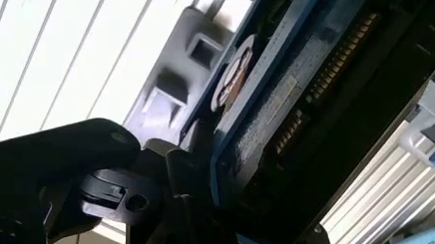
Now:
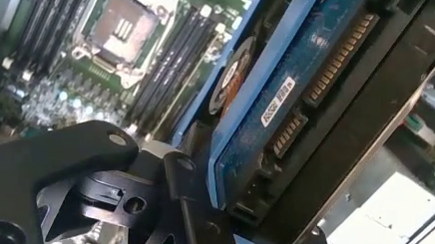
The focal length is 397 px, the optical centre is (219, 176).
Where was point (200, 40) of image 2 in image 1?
out of view
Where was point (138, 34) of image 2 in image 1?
out of view
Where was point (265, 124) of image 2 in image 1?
moved
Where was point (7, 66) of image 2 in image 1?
out of view
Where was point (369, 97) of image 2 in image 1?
moved
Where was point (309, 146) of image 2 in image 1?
moved
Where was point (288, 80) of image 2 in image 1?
moved
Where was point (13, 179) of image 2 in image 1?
on the gripper
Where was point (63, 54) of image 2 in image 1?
out of view
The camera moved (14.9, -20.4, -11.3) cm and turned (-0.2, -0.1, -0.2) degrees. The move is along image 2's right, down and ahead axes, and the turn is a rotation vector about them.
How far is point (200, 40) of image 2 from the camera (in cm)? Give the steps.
Match in image 1: out of view, so can't triangulate
Estimated depth ≈ 40.4 cm
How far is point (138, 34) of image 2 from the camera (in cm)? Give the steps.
Match in image 1: out of view, so can't triangulate
Estimated depth ≈ 39.9 cm
